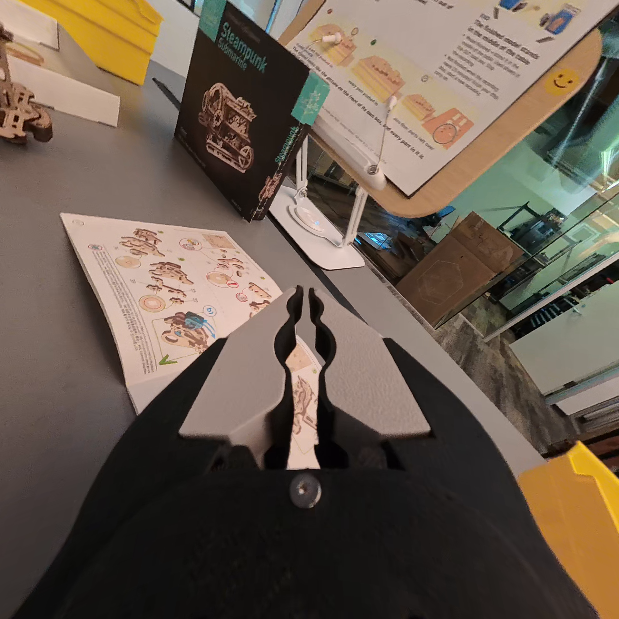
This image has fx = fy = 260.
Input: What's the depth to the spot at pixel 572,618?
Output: About 0.04 meters.
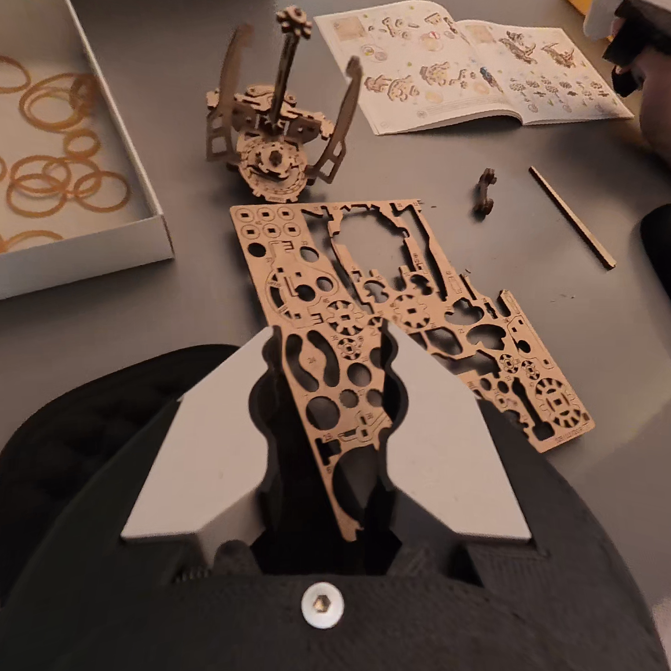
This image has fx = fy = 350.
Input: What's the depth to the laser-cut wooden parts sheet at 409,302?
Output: About 0.21 meters.
